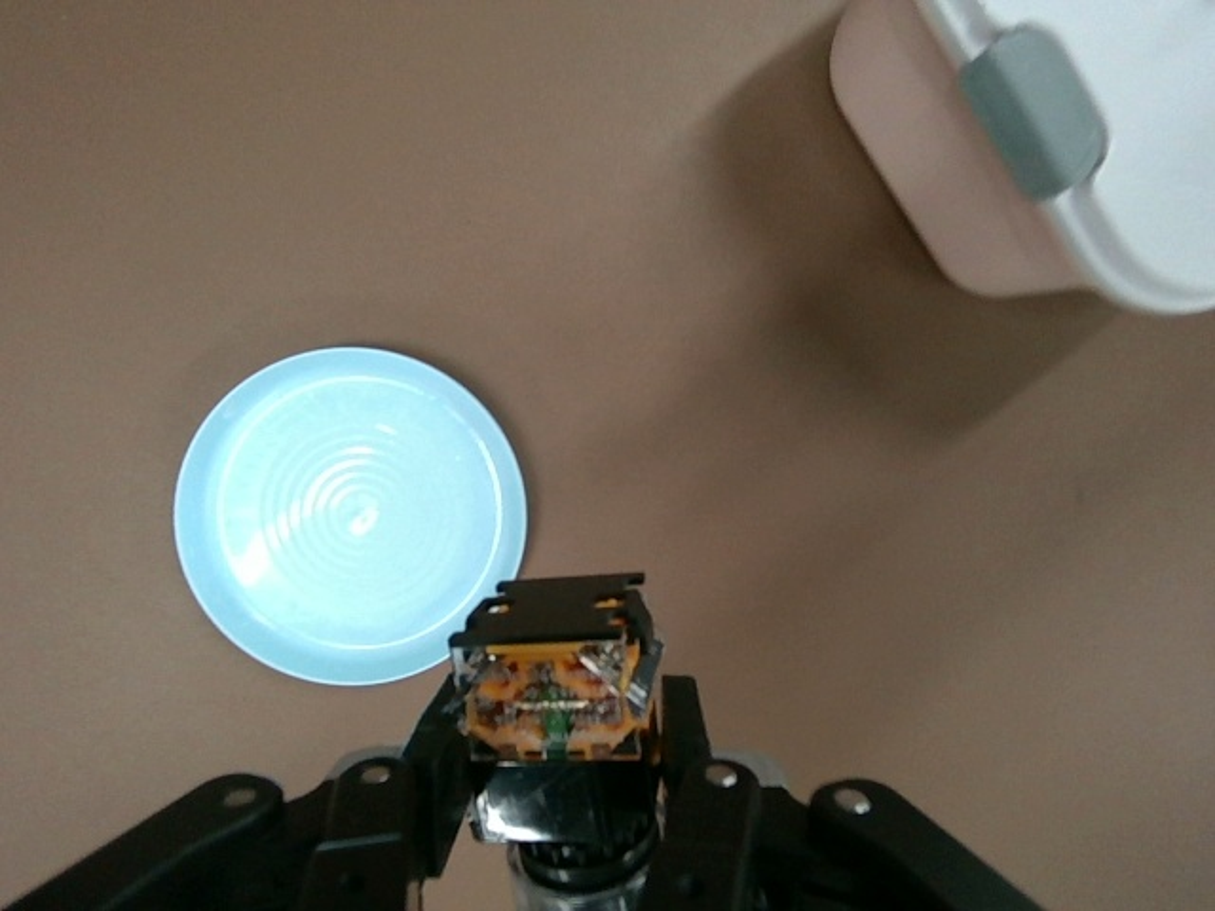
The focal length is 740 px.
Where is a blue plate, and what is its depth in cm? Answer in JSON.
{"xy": [352, 513], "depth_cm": 40.9}
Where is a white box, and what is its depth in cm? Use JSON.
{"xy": [1064, 152], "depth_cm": 29.2}
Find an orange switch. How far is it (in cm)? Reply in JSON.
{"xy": [559, 686], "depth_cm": 12.1}
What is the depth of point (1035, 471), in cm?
47.5
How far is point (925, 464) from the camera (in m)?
0.463
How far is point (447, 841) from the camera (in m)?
0.131
